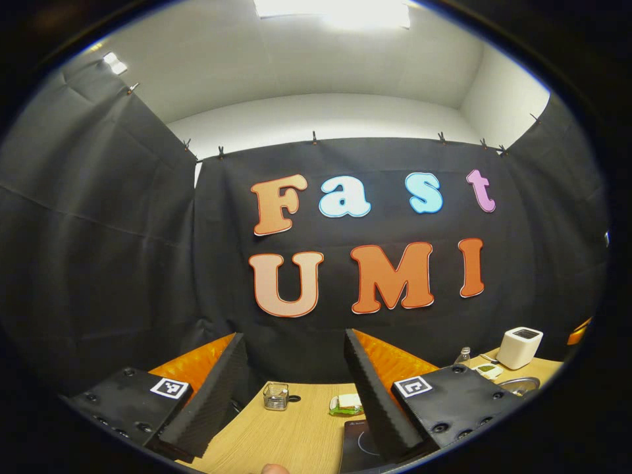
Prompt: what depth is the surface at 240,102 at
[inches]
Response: 75.6 in

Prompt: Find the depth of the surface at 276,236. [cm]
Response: 86.7 cm

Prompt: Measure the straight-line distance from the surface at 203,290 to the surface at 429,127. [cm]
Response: 238.1 cm

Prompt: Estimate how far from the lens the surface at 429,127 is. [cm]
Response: 161.3 cm

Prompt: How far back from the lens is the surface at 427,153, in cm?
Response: 92.6 cm

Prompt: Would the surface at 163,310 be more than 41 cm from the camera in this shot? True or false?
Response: true

